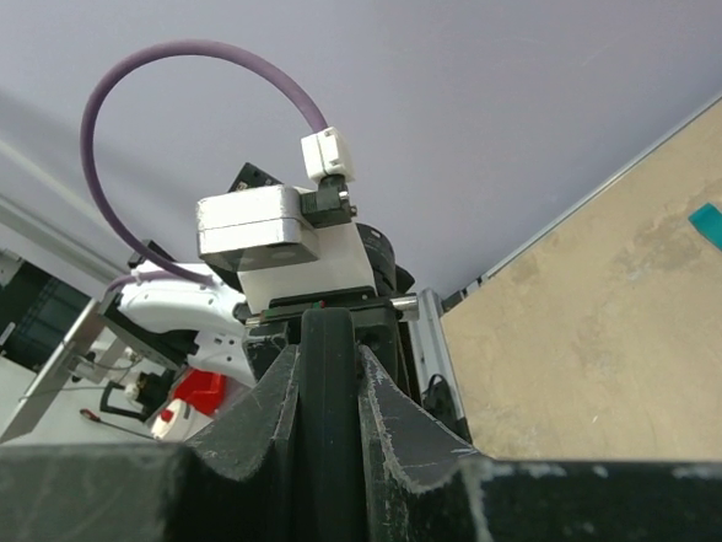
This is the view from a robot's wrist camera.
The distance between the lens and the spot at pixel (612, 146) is 29 in.
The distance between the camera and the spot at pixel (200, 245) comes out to 8 in.
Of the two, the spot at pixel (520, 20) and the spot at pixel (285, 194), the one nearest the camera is the spot at pixel (285, 194).
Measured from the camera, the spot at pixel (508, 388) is 25 in away.
